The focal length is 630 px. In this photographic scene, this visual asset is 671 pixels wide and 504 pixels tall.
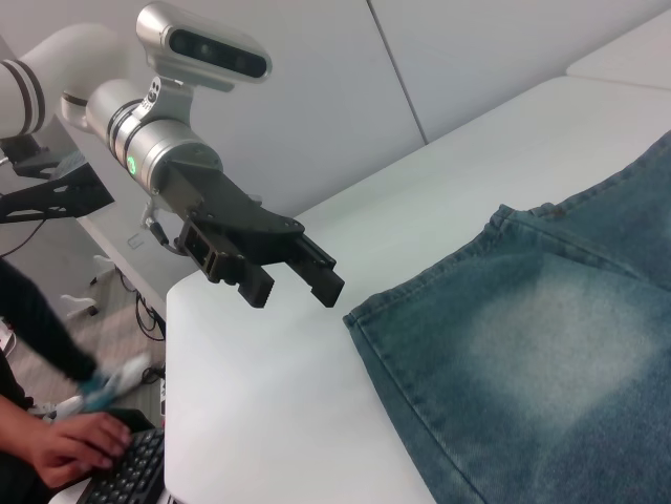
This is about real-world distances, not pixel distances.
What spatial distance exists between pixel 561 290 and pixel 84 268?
381.4cm

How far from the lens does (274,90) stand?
0.775 m

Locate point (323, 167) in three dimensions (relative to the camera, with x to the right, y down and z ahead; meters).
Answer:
(-0.025, -0.113, 0.834)

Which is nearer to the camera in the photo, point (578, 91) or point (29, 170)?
point (578, 91)

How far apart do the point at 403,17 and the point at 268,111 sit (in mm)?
200

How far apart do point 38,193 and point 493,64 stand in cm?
136.3

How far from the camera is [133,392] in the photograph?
8.037 feet

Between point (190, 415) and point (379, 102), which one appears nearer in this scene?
point (190, 415)

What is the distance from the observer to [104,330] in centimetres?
317.5

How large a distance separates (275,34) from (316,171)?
0.178 meters

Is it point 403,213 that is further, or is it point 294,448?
point 403,213

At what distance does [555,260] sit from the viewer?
1.559ft

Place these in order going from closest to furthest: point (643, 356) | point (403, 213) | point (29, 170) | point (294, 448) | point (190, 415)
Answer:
point (643, 356), point (294, 448), point (190, 415), point (403, 213), point (29, 170)

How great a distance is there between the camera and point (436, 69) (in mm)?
817

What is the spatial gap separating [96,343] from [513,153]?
277.3cm

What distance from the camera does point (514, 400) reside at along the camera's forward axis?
38.8 cm

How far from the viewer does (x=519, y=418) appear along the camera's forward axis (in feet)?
1.230

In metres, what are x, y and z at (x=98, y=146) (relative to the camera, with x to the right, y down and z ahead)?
(-0.293, -0.128, 0.767)

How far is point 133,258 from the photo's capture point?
1885 millimetres

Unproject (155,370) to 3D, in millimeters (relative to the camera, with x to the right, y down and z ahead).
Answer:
(-735, 459, 2512)

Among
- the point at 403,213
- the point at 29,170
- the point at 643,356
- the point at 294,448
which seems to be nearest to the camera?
the point at 643,356

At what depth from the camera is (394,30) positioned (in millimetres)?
783

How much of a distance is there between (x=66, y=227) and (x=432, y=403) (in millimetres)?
3759
